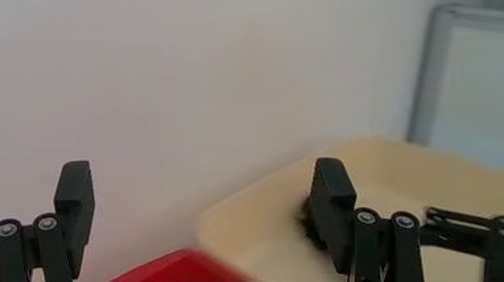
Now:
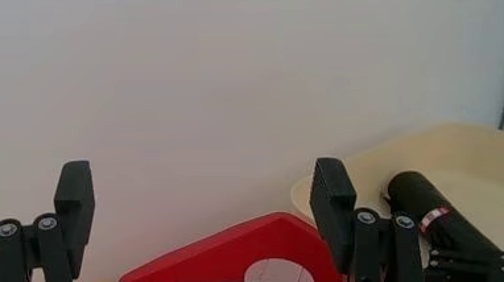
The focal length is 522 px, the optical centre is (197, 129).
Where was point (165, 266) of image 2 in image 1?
out of view
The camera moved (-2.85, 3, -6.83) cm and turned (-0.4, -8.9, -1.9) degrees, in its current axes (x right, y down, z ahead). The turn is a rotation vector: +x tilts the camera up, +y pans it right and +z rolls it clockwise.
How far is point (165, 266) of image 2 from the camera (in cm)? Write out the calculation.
In image 1: out of view, so can't triangulate
Depth ≈ 44.4 cm
